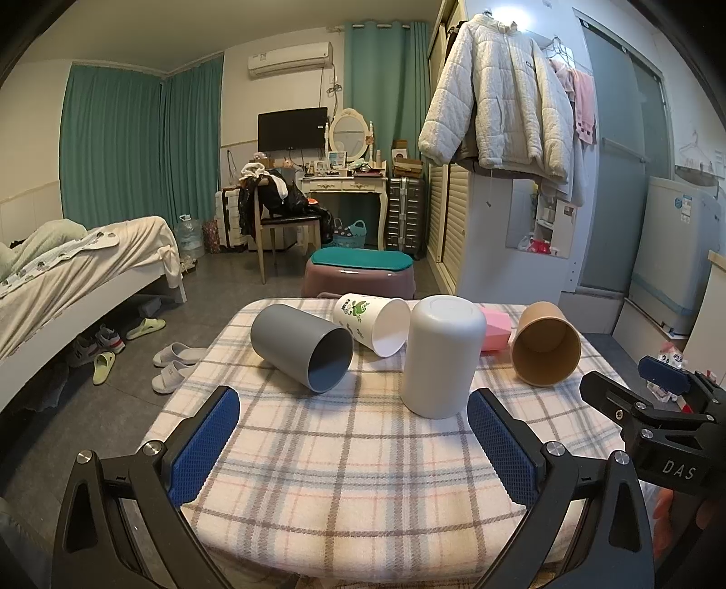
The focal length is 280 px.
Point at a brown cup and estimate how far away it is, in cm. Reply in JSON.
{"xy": [545, 346], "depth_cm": 31.3}
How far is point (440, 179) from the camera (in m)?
1.880
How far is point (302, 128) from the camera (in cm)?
229.5
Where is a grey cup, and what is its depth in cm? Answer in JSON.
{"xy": [308, 352], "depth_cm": 24.7}
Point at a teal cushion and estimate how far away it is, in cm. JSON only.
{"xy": [331, 256], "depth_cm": 84.5}
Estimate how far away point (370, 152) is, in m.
2.298
